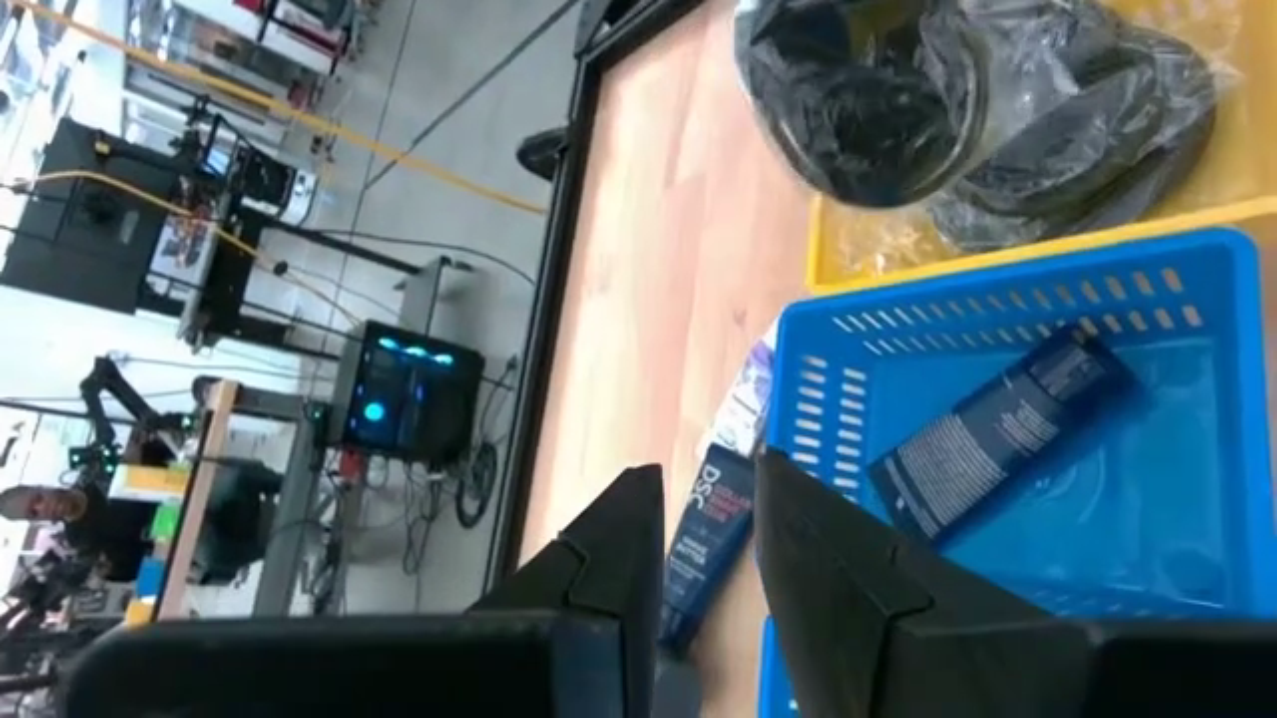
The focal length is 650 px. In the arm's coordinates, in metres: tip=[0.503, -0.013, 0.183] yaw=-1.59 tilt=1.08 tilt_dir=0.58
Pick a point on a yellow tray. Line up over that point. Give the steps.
Yellow tray: at (866, 246)
Where the gripper would land: (1061, 584)
Offset right in the picture ≈ -0.031 m
Offset up in the picture ≈ 0.146 m
Picture right, in the arm's axes = (cos(yaw), sin(yaw)) = (cos(-1.59), sin(-1.59)) = (-0.019, -1.000)
Picture up, in the arm's axes = (-sin(yaw), cos(yaw)) = (1.000, -0.019)
Move = offset right × picture right + offset up × picture up = -0.031 × (-0.019, -1.000) + 0.146 × (1.000, -0.019) = (0.147, 0.028) m
Target = tip + move = (0.503, -0.013) + (0.147, 0.028) = (0.650, 0.015) m
Distance to move = √(0.147² + 0.028²) = 0.150 m
Lined up before moving (within 0.02 m)? 0.150 ≥ 0.02, so no
